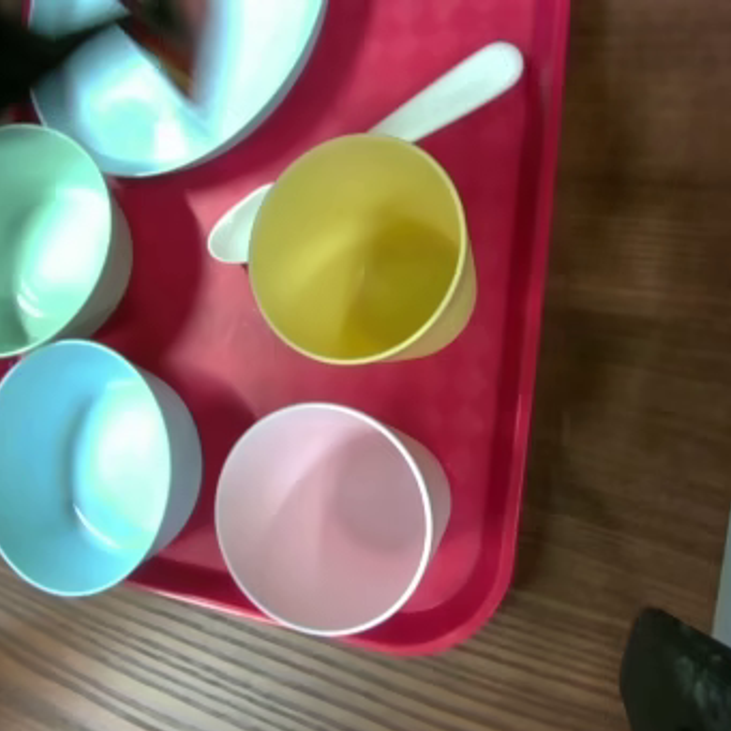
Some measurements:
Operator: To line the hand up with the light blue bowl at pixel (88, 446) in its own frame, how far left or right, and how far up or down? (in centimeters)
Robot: left: 11.0 cm; down: 11.7 cm
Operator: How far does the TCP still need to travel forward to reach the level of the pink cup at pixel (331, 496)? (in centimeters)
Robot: 18.2 cm
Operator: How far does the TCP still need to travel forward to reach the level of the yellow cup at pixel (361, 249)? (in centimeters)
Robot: 22.7 cm
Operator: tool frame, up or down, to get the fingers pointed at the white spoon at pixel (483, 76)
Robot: up
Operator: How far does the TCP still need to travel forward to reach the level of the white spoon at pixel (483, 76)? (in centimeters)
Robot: 24.4 cm
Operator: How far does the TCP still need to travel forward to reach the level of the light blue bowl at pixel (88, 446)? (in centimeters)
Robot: 25.7 cm
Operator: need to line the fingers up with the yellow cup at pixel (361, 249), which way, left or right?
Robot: right
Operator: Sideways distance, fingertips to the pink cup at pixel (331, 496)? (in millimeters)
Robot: right: 17 mm
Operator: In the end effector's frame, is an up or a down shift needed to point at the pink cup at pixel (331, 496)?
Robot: down
